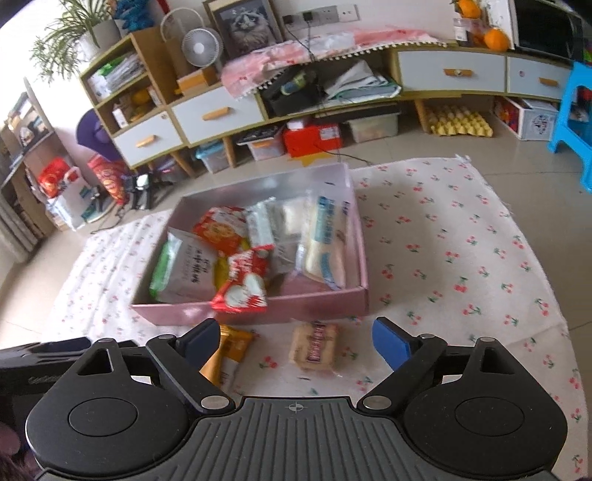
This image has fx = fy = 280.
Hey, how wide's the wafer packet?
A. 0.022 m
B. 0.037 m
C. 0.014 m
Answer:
B
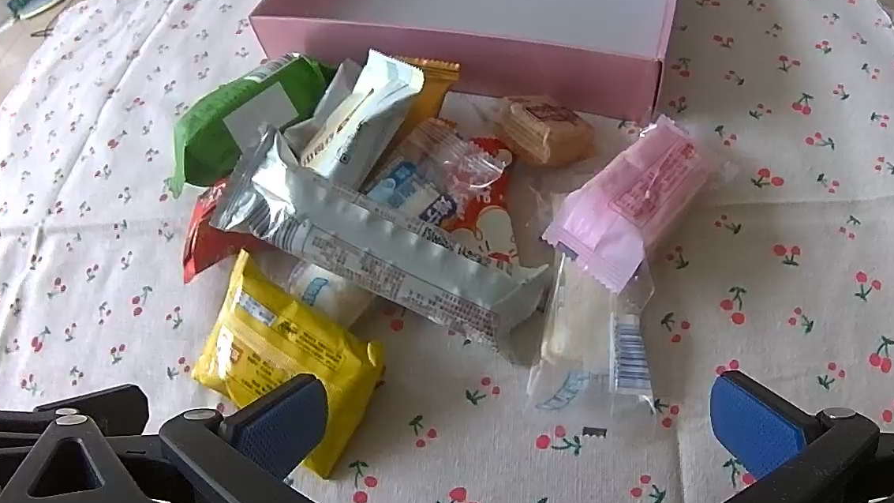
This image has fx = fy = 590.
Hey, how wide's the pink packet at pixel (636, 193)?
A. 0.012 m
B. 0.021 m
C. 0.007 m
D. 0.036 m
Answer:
D
